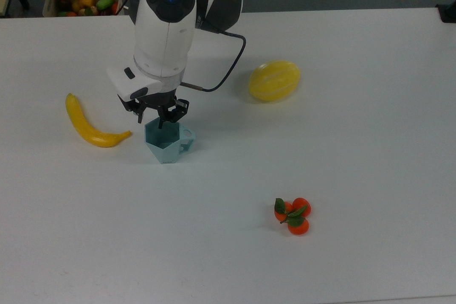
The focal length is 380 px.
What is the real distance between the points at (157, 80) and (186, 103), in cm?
14.3
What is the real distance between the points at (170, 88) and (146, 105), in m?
0.109
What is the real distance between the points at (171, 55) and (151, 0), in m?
0.085
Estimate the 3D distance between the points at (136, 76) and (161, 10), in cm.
14.0
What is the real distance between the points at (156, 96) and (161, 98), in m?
0.012
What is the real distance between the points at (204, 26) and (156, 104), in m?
0.168
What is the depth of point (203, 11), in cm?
60.1
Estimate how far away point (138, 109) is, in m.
0.761
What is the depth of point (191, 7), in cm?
52.5
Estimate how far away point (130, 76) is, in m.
0.617
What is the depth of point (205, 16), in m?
0.608
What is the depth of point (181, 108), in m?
0.753
